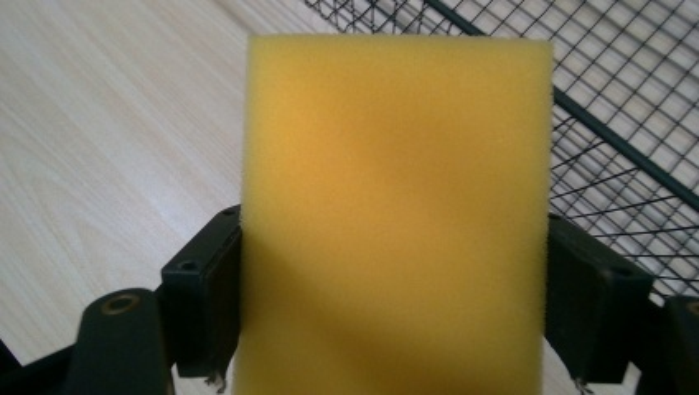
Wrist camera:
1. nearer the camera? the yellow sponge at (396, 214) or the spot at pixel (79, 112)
The yellow sponge at (396, 214).
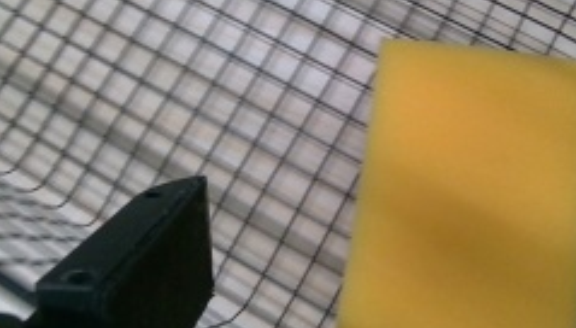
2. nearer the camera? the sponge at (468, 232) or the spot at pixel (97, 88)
The sponge at (468, 232).
